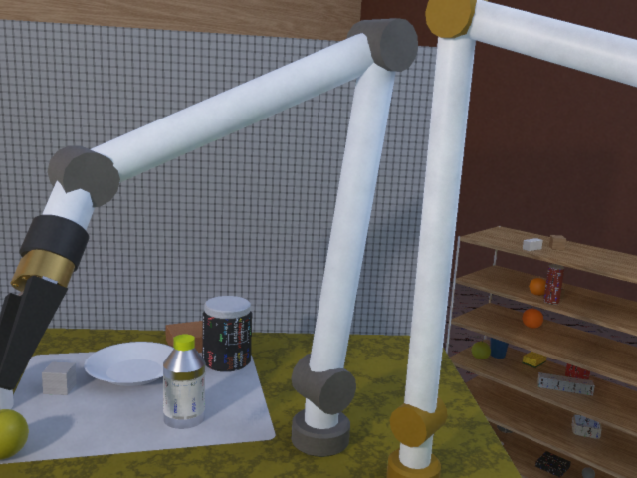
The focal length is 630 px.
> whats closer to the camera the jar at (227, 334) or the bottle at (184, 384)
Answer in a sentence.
I'd say the bottle.
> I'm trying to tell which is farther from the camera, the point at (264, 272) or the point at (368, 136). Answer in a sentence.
The point at (264, 272) is the more distant one.
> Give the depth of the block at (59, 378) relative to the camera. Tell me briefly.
Estimated at 1000 mm.
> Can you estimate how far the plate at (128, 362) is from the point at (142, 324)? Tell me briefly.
349 mm or so.
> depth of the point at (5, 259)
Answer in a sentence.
That's 1404 mm.
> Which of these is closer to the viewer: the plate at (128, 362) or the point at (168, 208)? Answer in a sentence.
It looks like the plate at (128, 362) is nearer.
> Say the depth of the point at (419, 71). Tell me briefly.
About 1355 mm from the camera.
